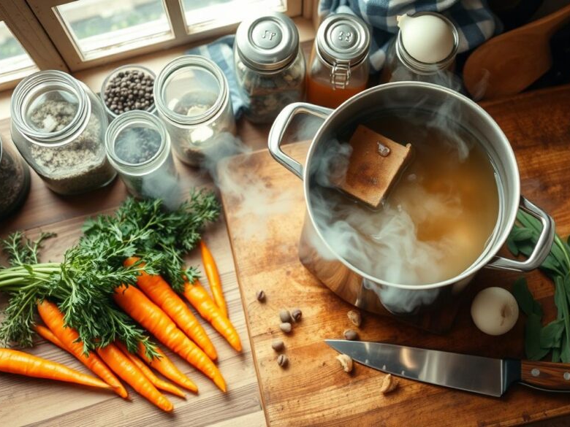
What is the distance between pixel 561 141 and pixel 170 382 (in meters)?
0.88

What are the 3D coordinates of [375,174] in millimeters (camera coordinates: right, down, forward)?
(144, -62, 940)

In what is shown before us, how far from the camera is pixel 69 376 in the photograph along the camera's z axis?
110cm

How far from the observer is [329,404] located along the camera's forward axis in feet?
3.34

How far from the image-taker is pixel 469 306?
105cm

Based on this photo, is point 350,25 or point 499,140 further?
point 350,25

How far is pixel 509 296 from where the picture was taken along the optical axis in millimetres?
1016

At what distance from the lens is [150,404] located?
111cm

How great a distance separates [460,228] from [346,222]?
0.60 feet

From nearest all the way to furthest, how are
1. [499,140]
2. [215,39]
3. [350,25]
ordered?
[499,140] < [350,25] < [215,39]

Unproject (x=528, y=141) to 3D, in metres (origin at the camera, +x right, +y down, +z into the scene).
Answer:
(0.47, -0.14, 1.13)

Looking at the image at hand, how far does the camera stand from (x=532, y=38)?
1102 mm

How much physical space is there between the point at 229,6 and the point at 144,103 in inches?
11.1

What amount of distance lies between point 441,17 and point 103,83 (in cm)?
67

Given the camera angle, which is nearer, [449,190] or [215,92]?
[449,190]

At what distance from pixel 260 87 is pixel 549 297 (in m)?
0.65

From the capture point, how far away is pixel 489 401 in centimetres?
100

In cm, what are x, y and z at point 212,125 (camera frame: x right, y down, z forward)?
(-14, -17, 114)

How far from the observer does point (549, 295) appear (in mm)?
1060

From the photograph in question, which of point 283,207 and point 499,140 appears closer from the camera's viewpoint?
point 499,140

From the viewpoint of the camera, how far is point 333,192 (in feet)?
3.13

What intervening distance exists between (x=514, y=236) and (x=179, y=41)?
0.80m

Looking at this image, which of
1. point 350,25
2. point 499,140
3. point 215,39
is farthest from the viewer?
point 215,39
